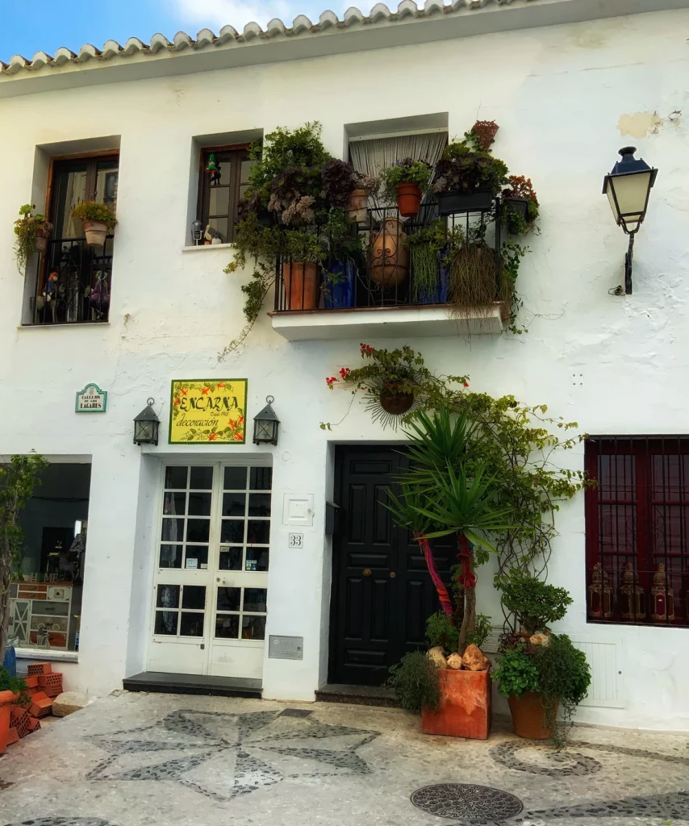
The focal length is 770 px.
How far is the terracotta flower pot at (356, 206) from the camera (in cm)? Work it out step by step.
Endpoints: (359, 188), (356, 223)
Real size ≈ 33.7 cm
Size in the image = √((359 - 356)² + (223 - 188)²) = 35 px
Distance from the camera = focal length · real size / size in the image = 770 · 33.7 / 35 = 741.4 cm
